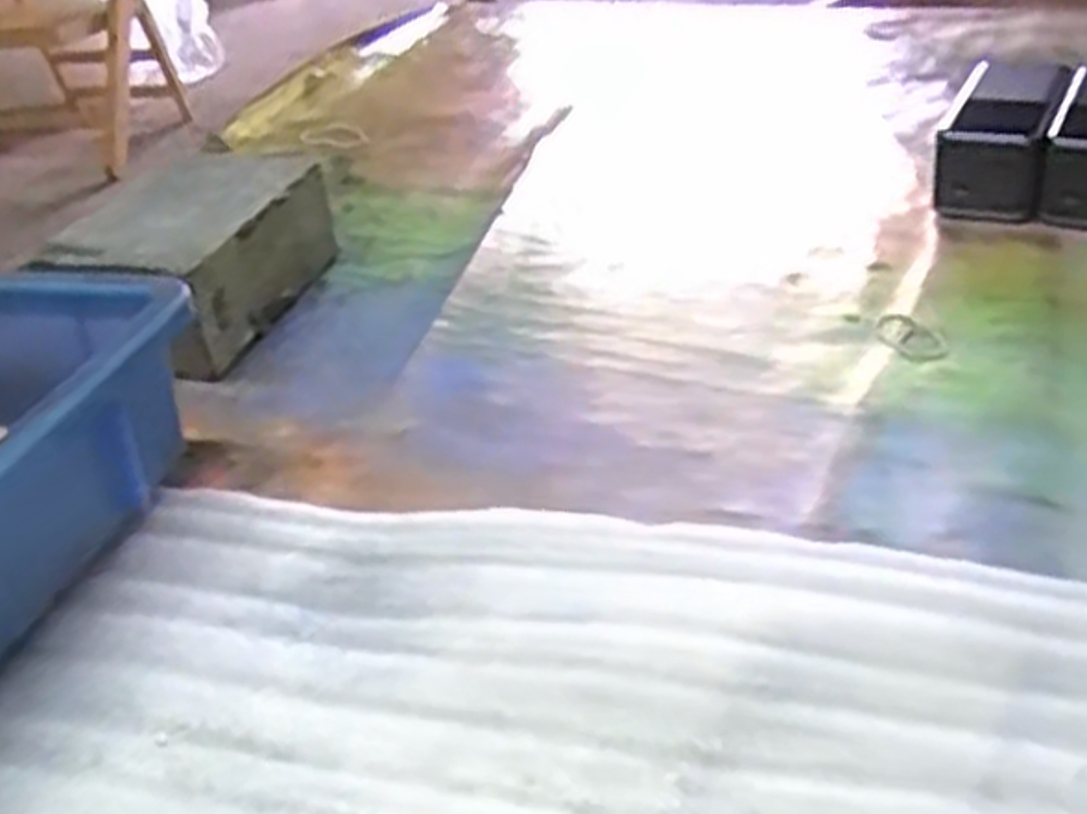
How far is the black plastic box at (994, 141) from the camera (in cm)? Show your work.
Opposite edges: (1015, 61), (973, 220)
True size ≈ 9.3 cm
Size in the image = sqrt((1015 - 973)^2 + (220 - 61)^2) = 164 px
Focal length ≈ 1320 px
Depth = focal length * true size / size in the image = 1320 * 9.3 / 164 = 74.9 cm
